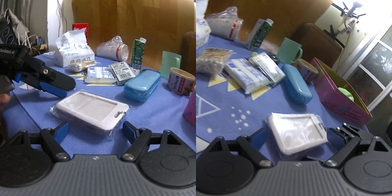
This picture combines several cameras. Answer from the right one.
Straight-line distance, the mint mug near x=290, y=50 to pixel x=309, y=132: 34.5 cm.
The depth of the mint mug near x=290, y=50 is 41.9 cm.
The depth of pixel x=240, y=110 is 15.3 cm.
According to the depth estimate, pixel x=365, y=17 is 52.8 cm from the camera.
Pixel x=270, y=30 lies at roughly 45.7 cm from the camera.
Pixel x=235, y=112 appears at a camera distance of 14.6 cm.
